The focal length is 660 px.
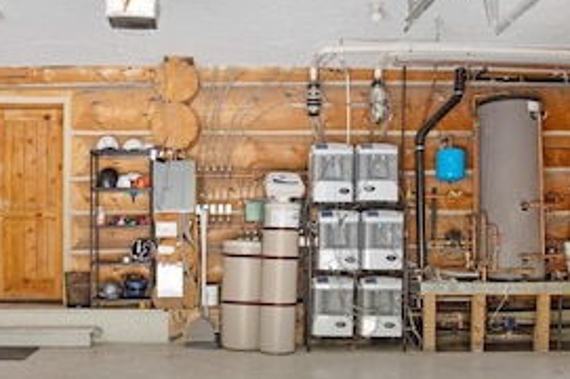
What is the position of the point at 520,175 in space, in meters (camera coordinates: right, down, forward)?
(2.54, -0.12, 7.36)

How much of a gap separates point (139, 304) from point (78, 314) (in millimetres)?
684

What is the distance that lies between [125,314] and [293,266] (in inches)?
76.7

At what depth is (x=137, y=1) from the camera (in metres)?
4.85

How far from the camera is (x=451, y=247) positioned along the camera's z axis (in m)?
7.56

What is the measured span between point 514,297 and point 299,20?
3.93m

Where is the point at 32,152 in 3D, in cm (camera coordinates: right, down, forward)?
(-313, -44, 799)

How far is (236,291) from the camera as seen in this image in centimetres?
648

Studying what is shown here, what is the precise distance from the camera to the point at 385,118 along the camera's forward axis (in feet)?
24.6

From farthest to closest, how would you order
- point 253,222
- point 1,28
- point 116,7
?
point 253,222
point 1,28
point 116,7

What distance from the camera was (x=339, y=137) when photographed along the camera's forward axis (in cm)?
764

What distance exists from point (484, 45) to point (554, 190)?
6.40 feet

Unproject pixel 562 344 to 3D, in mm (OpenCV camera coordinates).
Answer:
(2929, 1662, 7040)

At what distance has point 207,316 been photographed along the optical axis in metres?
7.06

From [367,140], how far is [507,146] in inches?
59.6

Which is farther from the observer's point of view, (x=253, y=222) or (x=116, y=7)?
(x=253, y=222)

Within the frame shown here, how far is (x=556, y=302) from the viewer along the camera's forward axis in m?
7.44

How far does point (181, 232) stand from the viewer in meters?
7.24

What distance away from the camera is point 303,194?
718cm

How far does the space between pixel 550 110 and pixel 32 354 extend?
6207 mm

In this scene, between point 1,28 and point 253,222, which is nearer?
point 1,28

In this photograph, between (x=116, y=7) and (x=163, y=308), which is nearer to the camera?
(x=116, y=7)

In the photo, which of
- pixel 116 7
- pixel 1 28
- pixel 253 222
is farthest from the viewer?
pixel 253 222
